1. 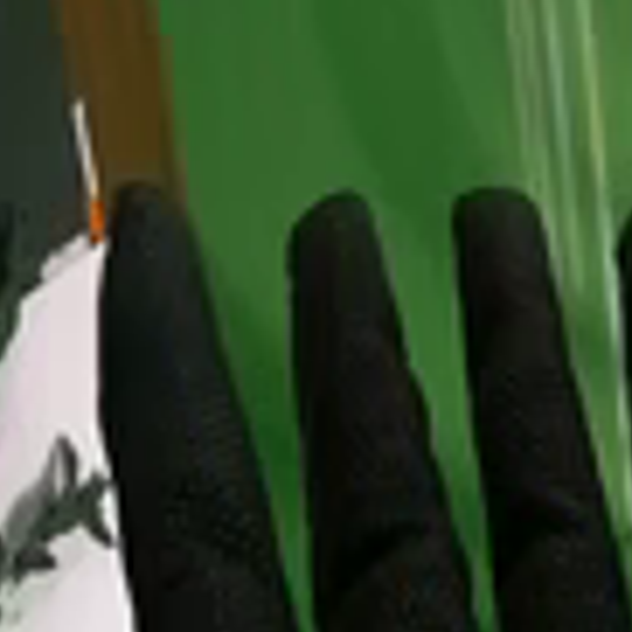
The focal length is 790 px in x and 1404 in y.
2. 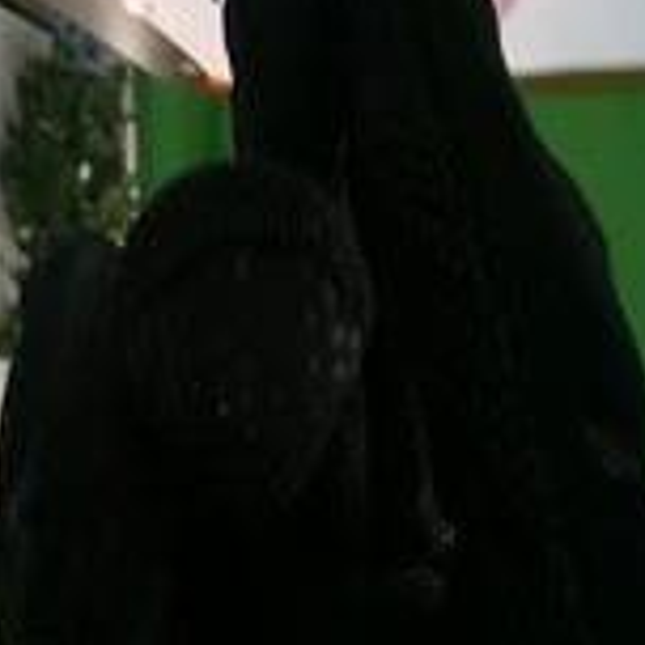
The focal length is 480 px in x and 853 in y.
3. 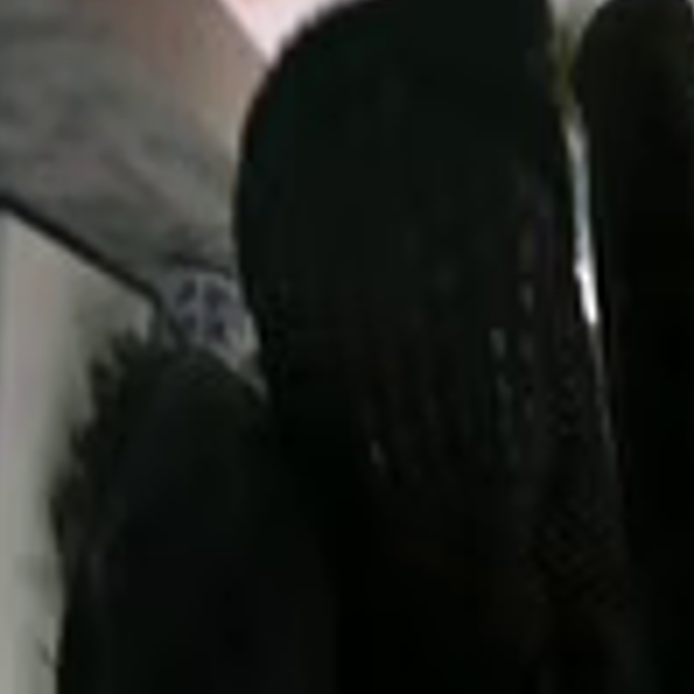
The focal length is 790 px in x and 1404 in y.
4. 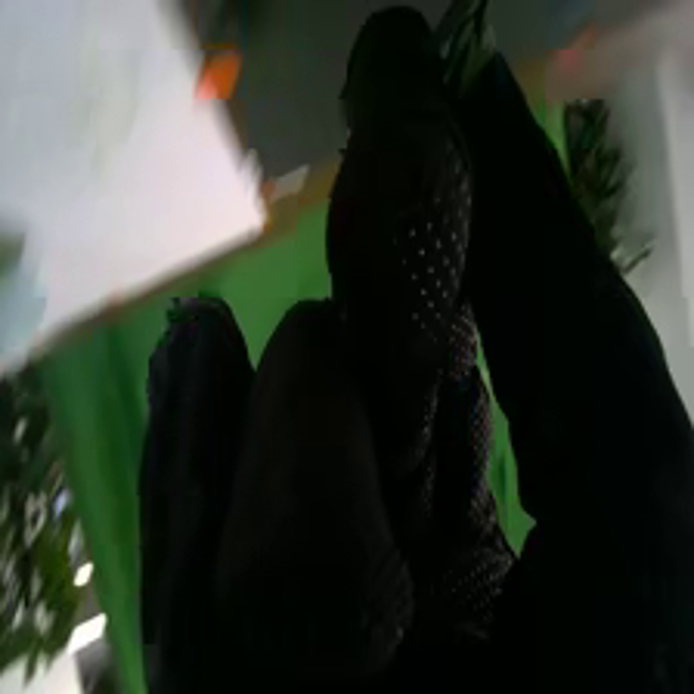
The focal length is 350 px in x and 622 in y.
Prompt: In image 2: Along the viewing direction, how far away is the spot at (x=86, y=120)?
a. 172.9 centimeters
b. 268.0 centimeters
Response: b.

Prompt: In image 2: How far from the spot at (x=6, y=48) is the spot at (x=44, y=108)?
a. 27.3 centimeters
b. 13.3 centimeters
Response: a.

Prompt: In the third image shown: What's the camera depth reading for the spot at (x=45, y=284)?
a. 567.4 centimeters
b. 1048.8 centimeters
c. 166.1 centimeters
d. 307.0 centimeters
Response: d.

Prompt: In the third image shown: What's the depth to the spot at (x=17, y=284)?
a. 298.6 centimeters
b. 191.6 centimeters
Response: a.

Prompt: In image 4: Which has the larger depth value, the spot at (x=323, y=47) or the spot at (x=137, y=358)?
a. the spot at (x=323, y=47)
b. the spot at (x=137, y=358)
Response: b.

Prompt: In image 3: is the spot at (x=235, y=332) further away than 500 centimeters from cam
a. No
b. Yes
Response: a.

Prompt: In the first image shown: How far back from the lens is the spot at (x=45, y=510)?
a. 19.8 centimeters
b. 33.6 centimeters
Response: b.

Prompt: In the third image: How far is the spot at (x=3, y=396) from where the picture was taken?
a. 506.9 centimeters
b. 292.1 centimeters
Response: b.

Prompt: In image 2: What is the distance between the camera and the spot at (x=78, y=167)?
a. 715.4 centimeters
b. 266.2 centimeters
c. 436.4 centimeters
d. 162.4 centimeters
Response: b.

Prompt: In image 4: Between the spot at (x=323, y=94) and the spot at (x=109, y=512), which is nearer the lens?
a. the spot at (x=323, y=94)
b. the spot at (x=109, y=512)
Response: a.

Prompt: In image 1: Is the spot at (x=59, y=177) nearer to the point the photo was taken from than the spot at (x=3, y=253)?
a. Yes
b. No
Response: b.

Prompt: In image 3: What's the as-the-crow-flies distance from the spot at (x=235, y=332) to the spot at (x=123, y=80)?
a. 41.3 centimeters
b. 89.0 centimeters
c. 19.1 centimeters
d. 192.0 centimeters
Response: b.

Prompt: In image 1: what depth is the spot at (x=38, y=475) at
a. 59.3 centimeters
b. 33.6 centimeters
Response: b.

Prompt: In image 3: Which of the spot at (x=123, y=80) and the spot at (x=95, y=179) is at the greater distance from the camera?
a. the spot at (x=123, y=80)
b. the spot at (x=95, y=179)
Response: b.

